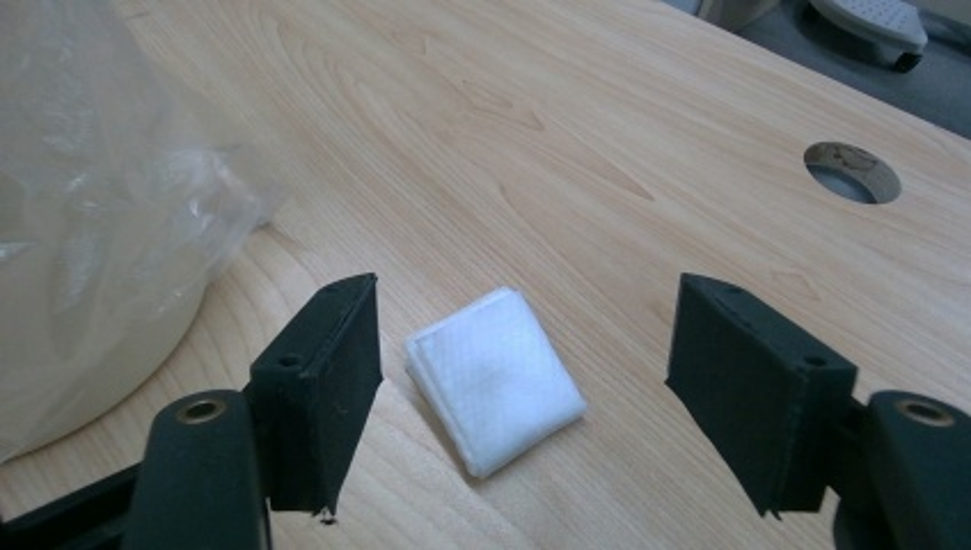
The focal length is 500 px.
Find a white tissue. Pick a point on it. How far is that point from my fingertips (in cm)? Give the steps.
Where the fingertips would meet: at (524, 303), depth ≈ 11.2 cm
White tissue: at (486, 372), depth ≈ 16.4 cm
Ahead = object depth - fingertip depth = 16.4 - 11.2 = 5.2 cm
Right of the fingertips ≈ -0.8 cm
Down from the fingertips ≈ 2.6 cm
Distance = sqrt(ahead^2 + right^2 + down^2) = sqrt(5.2^2 + (-0.8)^2 + 2.6^2) = 5.9 cm
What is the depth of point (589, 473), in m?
0.17
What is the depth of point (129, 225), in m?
0.14
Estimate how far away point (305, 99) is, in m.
0.28
